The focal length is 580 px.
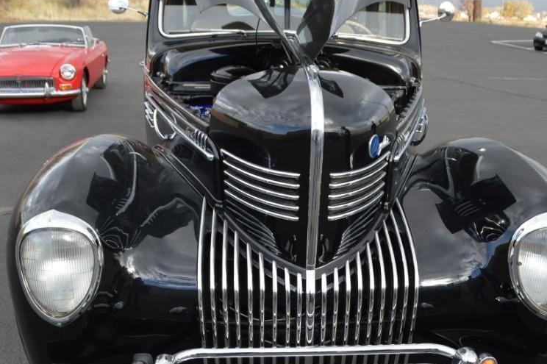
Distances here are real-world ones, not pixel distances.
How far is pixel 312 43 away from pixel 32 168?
4.20 meters

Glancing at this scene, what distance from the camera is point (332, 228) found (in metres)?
2.12

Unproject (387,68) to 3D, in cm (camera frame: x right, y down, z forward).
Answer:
(70, -69, 354)

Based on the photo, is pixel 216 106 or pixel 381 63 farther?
pixel 381 63

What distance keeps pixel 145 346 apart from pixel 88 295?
0.85ft

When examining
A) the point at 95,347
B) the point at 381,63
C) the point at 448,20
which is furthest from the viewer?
the point at 448,20

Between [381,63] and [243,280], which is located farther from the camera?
[381,63]

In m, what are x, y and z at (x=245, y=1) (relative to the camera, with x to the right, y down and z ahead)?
(-0.12, -0.76, 2.48)

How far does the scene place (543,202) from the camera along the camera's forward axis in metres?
2.13

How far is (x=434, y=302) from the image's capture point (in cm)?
204

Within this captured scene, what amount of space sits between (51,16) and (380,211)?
39.0 m

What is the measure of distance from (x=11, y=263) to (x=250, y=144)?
911mm

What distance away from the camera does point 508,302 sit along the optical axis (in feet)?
6.65

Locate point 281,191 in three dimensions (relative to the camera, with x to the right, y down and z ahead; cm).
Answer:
(3, 3, 210)

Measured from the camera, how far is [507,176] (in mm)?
2311

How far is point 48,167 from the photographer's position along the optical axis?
7.38 feet

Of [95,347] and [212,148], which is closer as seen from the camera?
[95,347]

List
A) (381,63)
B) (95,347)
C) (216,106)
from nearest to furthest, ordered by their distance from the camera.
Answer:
(95,347) → (216,106) → (381,63)

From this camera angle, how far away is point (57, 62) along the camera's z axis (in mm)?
8314

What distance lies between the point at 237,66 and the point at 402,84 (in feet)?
3.35

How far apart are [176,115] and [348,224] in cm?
121

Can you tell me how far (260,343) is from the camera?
1.99 meters

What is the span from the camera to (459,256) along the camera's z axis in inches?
82.7
